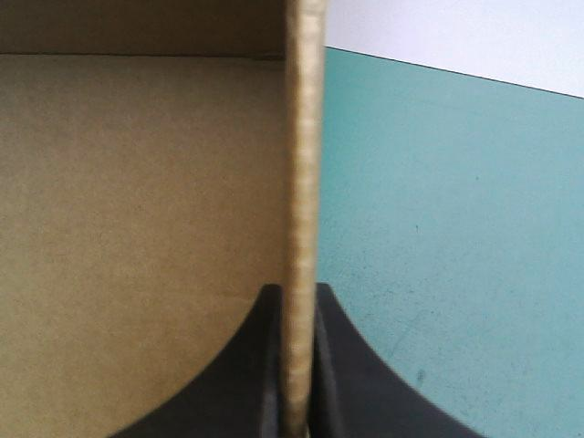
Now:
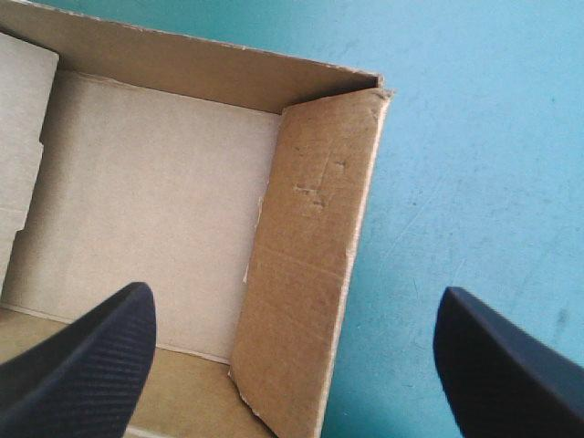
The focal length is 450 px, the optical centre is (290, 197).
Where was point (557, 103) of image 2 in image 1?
[418, 228]
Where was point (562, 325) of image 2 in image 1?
[419, 380]
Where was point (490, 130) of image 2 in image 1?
[374, 242]
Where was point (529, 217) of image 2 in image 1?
[398, 301]
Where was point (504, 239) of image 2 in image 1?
[380, 315]
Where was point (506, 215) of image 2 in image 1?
[383, 299]
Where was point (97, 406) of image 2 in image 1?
on the gripper
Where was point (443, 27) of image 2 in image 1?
[347, 178]
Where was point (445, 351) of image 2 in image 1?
on the gripper
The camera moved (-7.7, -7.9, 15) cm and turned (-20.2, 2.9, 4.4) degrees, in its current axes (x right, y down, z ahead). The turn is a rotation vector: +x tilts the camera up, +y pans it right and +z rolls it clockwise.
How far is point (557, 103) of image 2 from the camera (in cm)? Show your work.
Same point in image 1: (418, 228)
Lens distortion: small
Corrected for the turn = (418, 228) rotated by (20.2, -2.9, -4.4) degrees = (394, 57)
Shift in x = 394 - 557 = -163 px
Pixels from centre = 394 - 290 = 104 px
Depth = (focal length · move right - pixels from centre · move ahead) / shift = (450 · (-7.7) - 104 · 15) / (-163) = (-3465 - 1560) / (-163) = -5025 / (-163) = 30.8 cm
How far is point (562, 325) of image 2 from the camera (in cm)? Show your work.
Same point in image 1: (419, 380)
Lens distortion: small
Corrected for the turn = (419, 380) rotated by (20.2, -2.9, -4.4) degrees = (393, 203)
Shift in x = 393 - 562 = -169 px
Pixels from centre = 393 - 290 = 103 px
Depth = (focal length · move right - pixels from centre · move ahead) / shift = (450 · (-7.7) - 103 · 15) / (-169) = (-3465 - 1545) / (-169) = -5010 / (-169) = 29.6 cm
